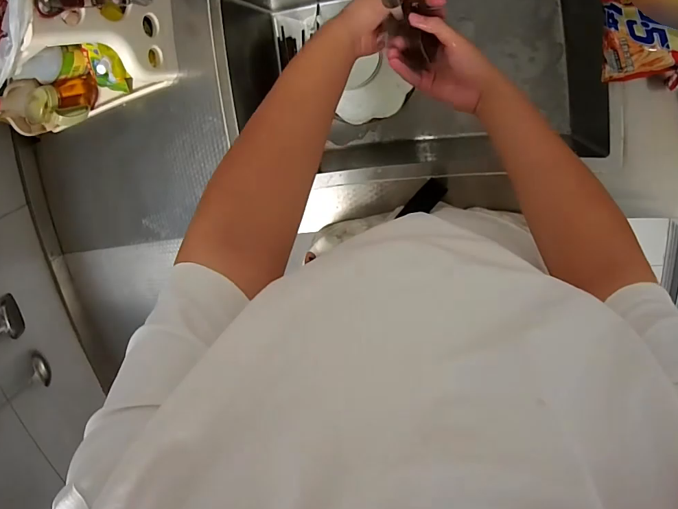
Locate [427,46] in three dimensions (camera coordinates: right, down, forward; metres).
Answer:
(0.096, -0.246, 0.448)

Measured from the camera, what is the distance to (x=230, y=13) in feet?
2.19

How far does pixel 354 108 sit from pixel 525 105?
1.359 feet

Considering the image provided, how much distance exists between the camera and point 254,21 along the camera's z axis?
2.545ft

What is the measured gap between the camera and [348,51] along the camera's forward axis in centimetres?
42.2

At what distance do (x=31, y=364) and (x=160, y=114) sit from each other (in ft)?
2.11

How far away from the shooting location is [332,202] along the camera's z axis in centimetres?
76.0

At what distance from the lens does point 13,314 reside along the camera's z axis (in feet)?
2.59

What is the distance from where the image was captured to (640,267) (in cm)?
33.4

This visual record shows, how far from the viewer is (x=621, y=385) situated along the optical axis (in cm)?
19.1

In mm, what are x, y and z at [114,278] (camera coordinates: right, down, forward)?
(-553, 48, 930)

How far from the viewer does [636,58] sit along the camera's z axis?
463 mm

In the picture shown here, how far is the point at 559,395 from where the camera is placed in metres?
0.19

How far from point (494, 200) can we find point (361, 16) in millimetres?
390

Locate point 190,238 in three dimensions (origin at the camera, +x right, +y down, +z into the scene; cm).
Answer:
(-12.7, -1.5, 34.8)
